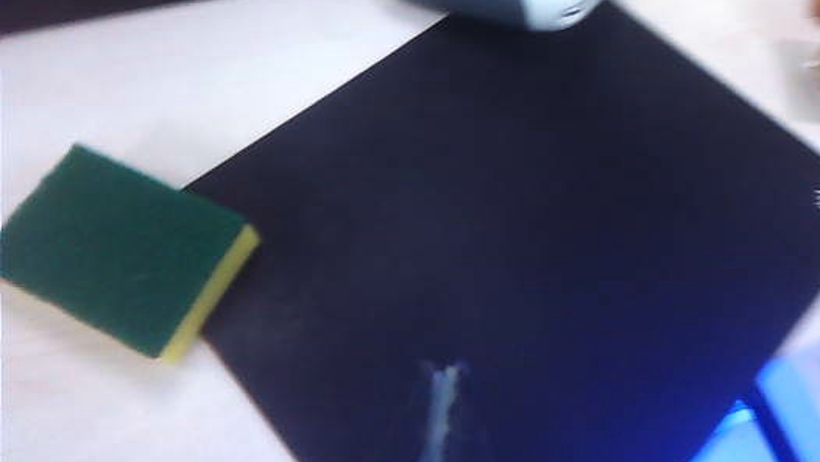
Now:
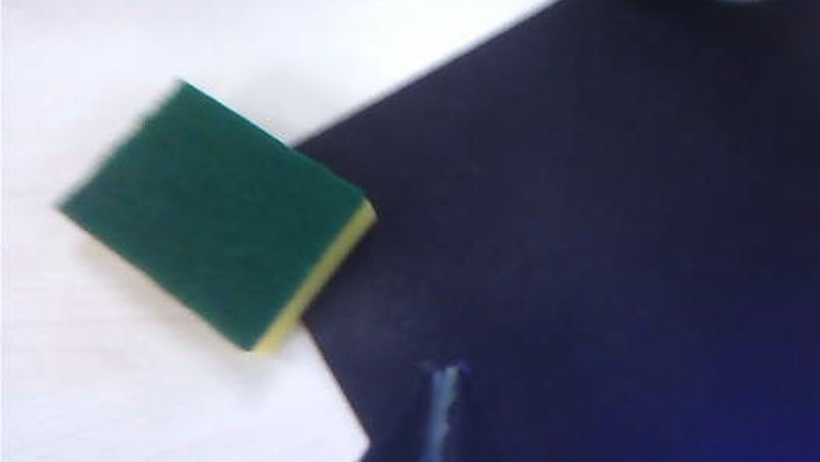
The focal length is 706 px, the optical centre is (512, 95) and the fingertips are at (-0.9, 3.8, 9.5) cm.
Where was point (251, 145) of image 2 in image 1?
[143, 191]
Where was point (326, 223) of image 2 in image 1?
[213, 247]
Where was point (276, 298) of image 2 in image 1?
[175, 313]
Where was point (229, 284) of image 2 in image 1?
[133, 306]
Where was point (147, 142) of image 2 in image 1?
[52, 199]
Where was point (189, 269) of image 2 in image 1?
[96, 297]
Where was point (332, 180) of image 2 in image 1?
[217, 211]
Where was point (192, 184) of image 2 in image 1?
[93, 227]
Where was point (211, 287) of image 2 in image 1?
[117, 311]
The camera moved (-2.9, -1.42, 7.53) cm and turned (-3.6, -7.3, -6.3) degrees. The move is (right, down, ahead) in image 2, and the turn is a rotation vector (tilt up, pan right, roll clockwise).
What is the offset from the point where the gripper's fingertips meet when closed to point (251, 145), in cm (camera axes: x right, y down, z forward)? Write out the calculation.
Match in image 1: (143, 191)
Lens distortion: small
Without the rotation = (143, 191) rotated by (3.6, 7.3, 6.3) degrees = (247, 108)
Disparity in y = 108 - 145 = -37 px
Pixels from centre = 108 - 95 = 13 px
Depth = (focal length · move down - pixels from centre · move ahead) / disparity = (706 · (-1.42) - 13 · 7.53) / (-37) = (-1002.52 - 97.89) / (-37) = -1100.41 / (-37) = 29.7 cm
Right of the camera = (x - centre x) · depth / focal length = (251 - 512) · 29.7 / 706 = -11.0 cm
Down from the camera = (y - centre y) · depth / focal length = (145 - 95) · 29.7 / 706 = 2.1 cm
From the fingertips = (right, down, depth) - fingertips = (-11.0, 2.1, 29.7) - (-0.9, 3.8, 9.5) = (-10.1, -1.7, 20.2) cm
Between the fingers? no
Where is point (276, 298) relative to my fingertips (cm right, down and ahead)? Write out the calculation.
Match in image 1: (175, 313)
Lens distortion: small
Without the rotation = (175, 313) rotated by (3.6, 7.3, 6.3) degrees = (266, 225)
Disparity in y = 225 - 298 = -73 px
Pixels from centre = 225 - 95 = 130 px
Depth = (focal length · move down - pixels from centre · move ahead) / disparity = (706 · (-1.42) - 130 · 7.53) / (-73) = (-1002.52 - 978.9) / (-73) = -1981.42 / (-73) = 27.1 cm
Right of the camera = (x - centre x) · depth / focal length = (276 - 512) · 27.1 / 706 = -9.1 cm
Down from the camera = (y - centre y) · depth / focal length = (298 - 95) · 27.1 / 706 = 7.8 cm
From the fingertips = (right, down, depth) - fingertips = (-9.1, 7.8, 27.1) - (-0.9, 3.8, 9.5) = (-8.2, 4.0, 17.6) cm
Between the fingers? no
